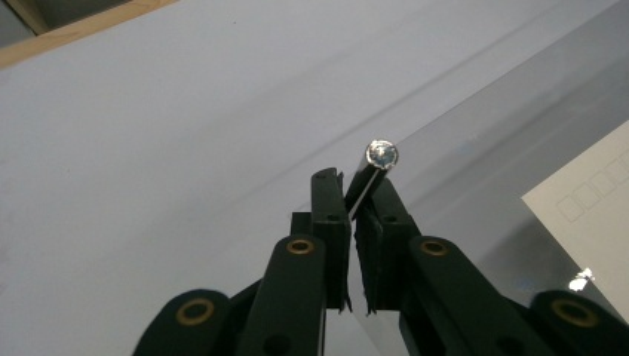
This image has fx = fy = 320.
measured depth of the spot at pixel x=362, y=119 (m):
0.233
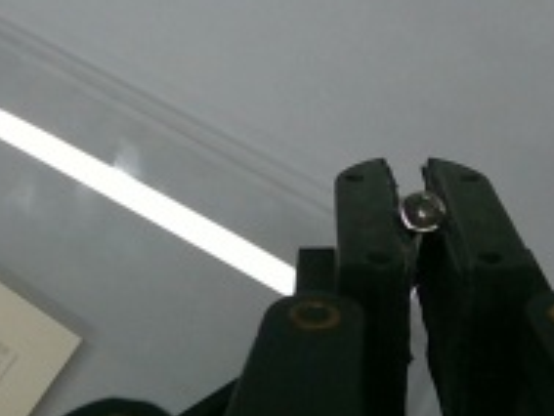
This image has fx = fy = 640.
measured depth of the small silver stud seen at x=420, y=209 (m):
0.089
